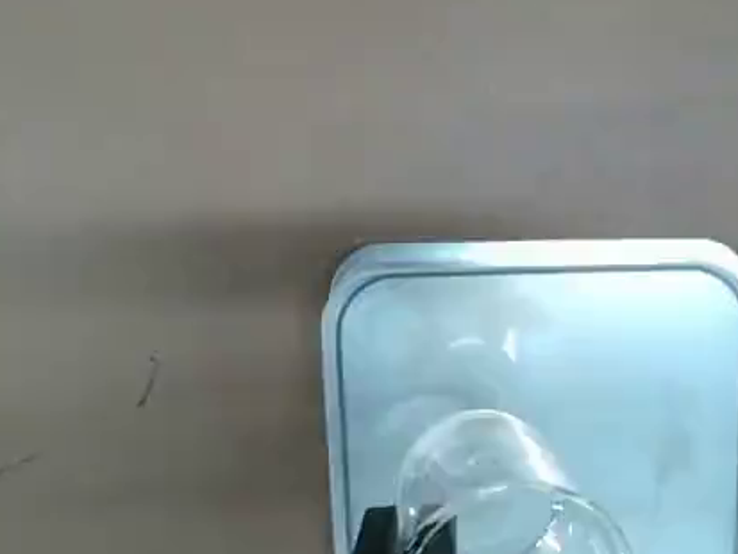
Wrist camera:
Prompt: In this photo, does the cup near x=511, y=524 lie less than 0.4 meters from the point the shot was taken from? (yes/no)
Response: yes

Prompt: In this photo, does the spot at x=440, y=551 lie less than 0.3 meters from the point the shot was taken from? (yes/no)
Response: yes

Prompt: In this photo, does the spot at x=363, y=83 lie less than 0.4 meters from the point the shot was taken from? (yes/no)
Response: yes

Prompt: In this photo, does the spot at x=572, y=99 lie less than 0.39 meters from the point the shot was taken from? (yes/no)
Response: yes

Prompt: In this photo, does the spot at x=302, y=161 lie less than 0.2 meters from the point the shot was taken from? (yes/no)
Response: no

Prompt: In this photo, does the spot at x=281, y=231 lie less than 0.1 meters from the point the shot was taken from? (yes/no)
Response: no

